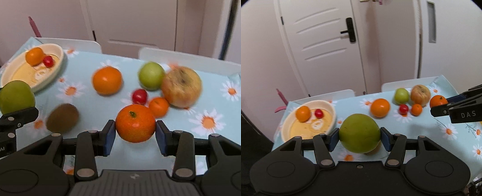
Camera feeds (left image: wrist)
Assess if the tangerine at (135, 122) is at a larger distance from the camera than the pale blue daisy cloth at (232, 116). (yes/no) no
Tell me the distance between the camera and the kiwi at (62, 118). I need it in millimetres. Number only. 280
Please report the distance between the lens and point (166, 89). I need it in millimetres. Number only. 270
